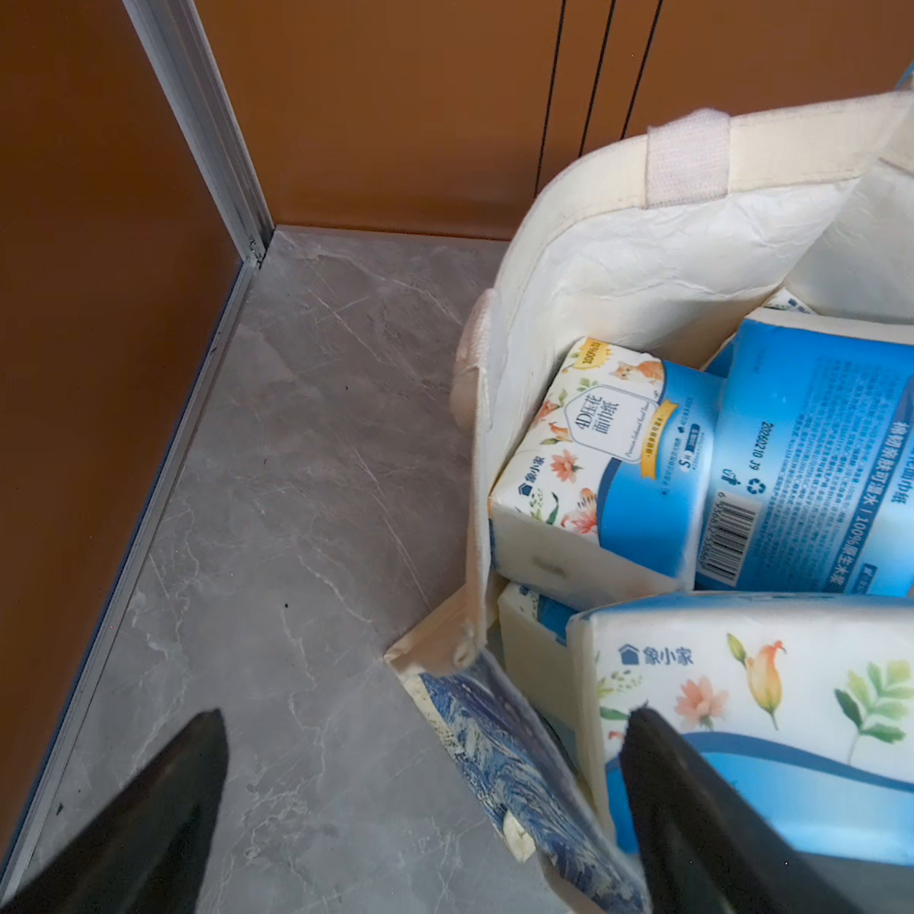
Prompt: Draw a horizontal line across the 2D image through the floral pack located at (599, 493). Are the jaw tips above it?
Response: no

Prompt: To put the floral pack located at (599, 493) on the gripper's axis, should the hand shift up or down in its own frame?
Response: down

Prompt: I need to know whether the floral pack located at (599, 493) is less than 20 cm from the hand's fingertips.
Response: yes

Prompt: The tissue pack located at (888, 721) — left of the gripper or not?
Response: no

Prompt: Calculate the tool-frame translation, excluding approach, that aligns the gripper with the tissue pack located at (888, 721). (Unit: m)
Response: 0.133 m right, then 0.046 m down

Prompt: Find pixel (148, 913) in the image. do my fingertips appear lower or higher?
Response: higher

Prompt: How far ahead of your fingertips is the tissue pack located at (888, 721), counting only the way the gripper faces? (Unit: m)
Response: about 0.037 m

